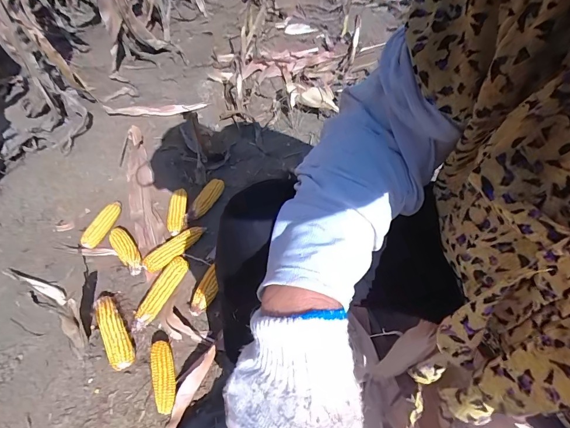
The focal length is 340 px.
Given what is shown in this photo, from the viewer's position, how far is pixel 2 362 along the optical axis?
2.208ft

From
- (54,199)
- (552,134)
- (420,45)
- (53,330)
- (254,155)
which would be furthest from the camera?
(254,155)

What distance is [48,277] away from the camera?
2.644 ft

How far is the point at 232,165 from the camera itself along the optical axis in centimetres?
109.1

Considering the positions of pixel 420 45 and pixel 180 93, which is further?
pixel 180 93

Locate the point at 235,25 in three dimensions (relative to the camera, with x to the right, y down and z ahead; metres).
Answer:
(-0.256, -0.976, 1.757)

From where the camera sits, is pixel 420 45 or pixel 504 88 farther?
pixel 420 45

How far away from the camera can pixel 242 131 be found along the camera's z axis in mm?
1235

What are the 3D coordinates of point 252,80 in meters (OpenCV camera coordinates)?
(-0.143, -0.577, 1.471)

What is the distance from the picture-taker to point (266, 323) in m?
0.23

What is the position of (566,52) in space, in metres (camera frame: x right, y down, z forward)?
(0.167, -0.096, 0.204)

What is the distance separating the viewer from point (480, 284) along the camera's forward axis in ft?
0.91

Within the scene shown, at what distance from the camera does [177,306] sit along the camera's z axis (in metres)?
0.78

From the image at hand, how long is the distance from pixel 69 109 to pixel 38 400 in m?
0.90

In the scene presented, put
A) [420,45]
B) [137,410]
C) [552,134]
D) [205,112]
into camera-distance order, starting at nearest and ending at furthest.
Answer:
[552,134]
[420,45]
[137,410]
[205,112]

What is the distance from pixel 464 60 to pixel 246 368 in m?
0.27

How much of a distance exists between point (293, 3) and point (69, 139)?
1568 mm

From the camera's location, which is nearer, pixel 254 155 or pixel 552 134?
pixel 552 134

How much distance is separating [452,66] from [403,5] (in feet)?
7.65

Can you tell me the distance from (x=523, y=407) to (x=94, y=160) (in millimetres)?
1184

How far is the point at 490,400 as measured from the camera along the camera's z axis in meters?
0.25

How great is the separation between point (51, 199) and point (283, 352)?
3.249ft

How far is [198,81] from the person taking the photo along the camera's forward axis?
1437 millimetres
